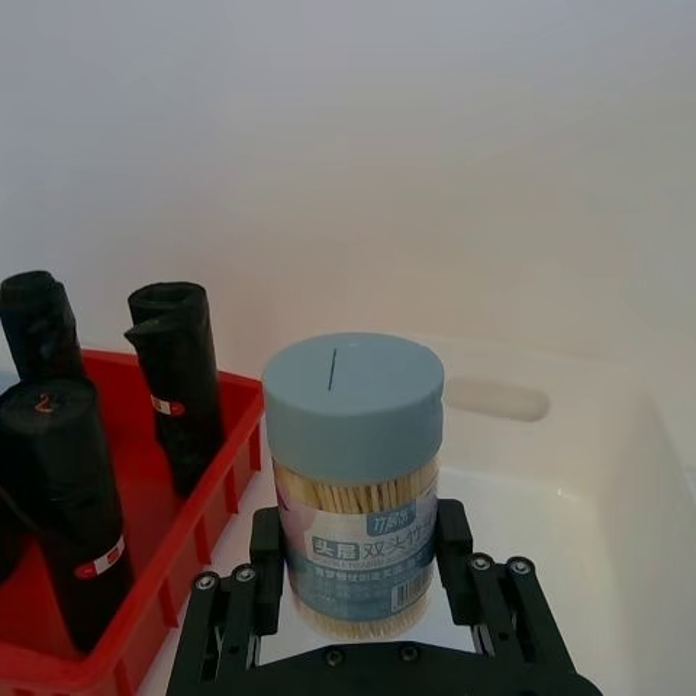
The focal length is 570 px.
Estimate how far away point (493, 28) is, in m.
0.361
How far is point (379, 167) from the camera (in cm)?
42.5
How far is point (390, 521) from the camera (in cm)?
13.9
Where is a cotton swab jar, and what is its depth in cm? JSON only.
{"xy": [353, 399], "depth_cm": 13.0}
